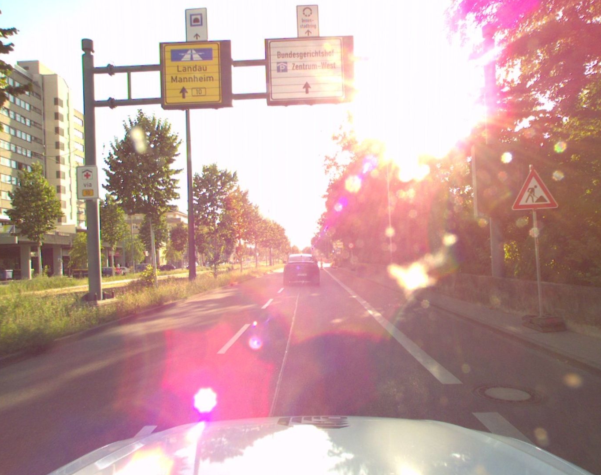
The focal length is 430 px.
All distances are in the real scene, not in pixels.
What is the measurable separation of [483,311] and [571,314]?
2908 mm

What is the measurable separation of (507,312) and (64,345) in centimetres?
925

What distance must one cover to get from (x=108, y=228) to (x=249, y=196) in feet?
39.7

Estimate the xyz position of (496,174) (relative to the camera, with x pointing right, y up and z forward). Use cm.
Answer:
(517, 164, 1129)

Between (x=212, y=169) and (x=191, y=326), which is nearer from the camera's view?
(x=191, y=326)

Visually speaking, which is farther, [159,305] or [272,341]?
[159,305]

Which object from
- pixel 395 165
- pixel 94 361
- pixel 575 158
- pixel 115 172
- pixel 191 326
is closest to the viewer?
pixel 94 361

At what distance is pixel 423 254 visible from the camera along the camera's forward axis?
843 inches

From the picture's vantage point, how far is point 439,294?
48.3 ft

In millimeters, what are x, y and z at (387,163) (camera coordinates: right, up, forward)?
(5692, 4739, 28020)

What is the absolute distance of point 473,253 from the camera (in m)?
18.5

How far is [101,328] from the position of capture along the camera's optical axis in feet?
29.9

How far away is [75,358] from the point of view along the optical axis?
265 inches

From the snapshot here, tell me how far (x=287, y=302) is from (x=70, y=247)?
2156 inches

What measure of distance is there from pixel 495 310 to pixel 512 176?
11.8ft

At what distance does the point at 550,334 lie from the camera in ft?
23.4

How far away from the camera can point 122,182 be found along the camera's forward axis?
635 inches

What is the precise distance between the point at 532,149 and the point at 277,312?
9.10 metres

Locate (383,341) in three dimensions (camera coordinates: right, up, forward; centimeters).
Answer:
(145, -182, 744)

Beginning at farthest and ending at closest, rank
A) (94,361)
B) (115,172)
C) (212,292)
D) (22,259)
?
(22,259) > (212,292) > (115,172) > (94,361)

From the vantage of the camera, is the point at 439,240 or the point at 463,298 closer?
the point at 463,298

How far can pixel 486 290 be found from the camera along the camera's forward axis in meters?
10.9

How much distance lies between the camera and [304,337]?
801 centimetres
